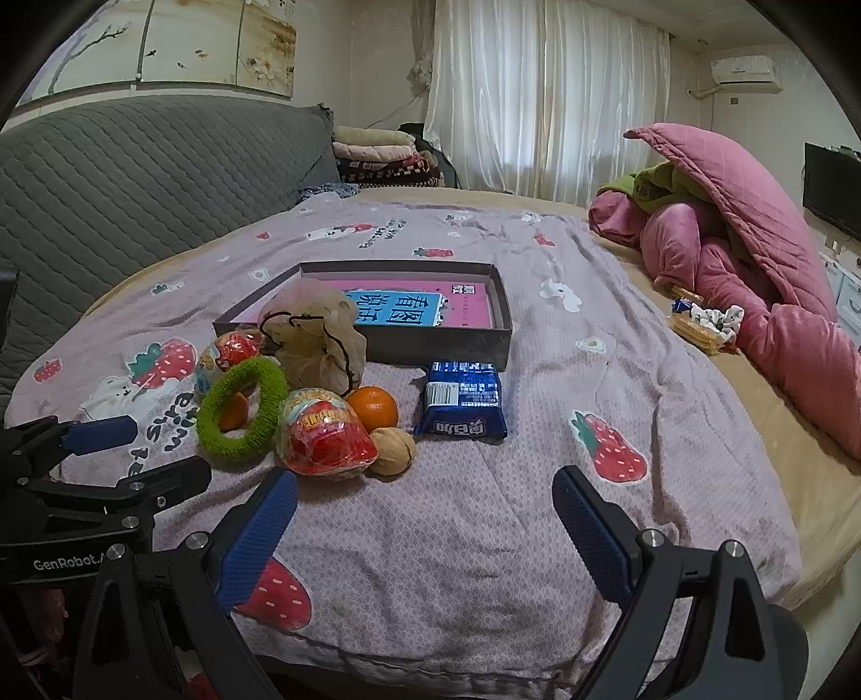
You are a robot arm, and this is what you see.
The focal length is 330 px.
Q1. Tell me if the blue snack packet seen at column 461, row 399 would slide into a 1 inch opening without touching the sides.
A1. nope

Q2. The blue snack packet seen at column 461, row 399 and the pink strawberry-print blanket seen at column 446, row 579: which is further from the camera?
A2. It would be the blue snack packet.

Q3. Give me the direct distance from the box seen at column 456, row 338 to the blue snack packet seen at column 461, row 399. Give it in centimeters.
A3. About 6.9 centimeters, straight-line.

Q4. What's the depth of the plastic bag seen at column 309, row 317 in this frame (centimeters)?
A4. Somewhere near 22.9 centimeters.

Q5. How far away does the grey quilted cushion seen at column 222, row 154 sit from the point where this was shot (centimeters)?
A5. Depth: 78.8 centimeters.

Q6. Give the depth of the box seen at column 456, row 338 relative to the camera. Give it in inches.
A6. 10.8 inches from the camera.

